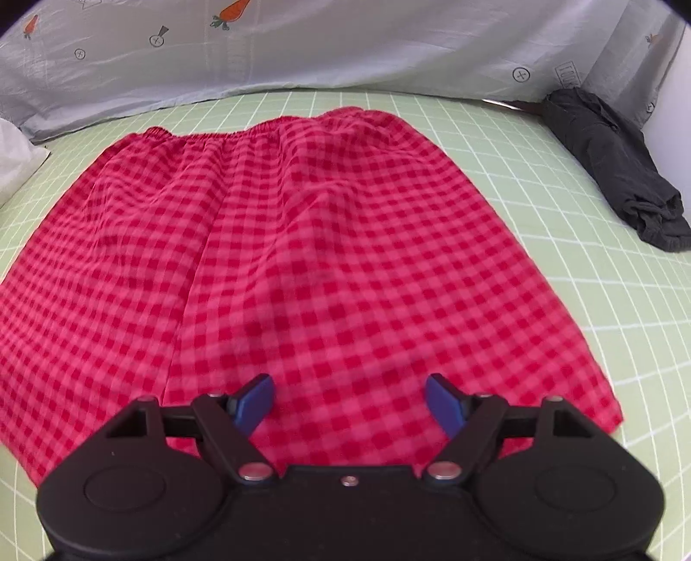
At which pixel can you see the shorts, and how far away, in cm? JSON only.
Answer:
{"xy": [302, 259], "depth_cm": 18.0}

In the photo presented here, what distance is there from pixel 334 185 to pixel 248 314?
11.3 centimetres

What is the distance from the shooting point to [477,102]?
450 millimetres

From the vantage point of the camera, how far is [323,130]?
24.2cm

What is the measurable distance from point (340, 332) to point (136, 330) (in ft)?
0.420

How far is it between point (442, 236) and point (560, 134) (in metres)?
0.371

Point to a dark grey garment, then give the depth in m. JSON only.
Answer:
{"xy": [613, 168], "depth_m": 0.290}

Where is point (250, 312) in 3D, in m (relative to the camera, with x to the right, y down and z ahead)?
(-0.054, 0.007, 0.165)

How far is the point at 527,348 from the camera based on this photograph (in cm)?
17.1

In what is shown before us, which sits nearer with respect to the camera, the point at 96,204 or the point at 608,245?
the point at 96,204

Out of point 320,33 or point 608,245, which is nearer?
point 608,245

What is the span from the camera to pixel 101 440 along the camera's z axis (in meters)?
0.053

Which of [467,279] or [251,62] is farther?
[251,62]

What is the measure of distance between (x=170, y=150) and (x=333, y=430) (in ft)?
0.997

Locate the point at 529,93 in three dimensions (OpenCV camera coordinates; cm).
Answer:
(29.7, -34.4, 39.4)

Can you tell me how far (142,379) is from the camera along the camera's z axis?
148mm

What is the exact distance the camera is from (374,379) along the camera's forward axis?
158mm

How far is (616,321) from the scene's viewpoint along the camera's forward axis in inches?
7.86

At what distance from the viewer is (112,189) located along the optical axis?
21.5 cm
